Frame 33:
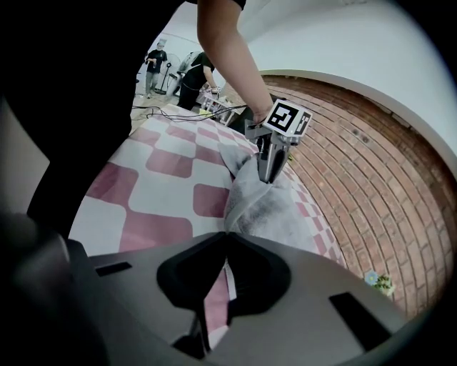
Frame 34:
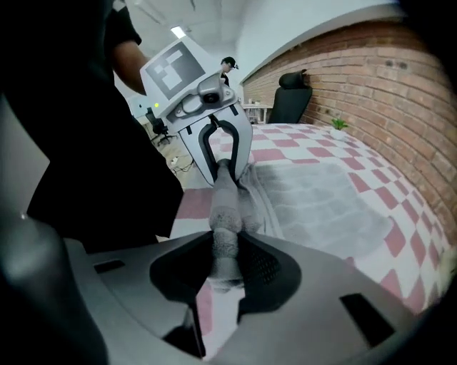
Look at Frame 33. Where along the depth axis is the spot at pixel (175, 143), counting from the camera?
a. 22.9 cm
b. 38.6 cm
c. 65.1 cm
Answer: a. 22.9 cm
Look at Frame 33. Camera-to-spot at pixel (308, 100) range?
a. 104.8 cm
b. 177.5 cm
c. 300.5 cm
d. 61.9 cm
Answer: d. 61.9 cm
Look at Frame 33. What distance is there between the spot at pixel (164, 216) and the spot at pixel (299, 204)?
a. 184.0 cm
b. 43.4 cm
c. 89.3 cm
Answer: b. 43.4 cm
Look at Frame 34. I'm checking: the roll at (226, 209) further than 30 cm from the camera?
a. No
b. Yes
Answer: a. No
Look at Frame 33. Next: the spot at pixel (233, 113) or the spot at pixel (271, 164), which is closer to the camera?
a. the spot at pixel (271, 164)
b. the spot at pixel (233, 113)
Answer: a. the spot at pixel (271, 164)
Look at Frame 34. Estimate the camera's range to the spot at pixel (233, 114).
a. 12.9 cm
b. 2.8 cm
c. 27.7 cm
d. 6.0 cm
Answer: a. 12.9 cm
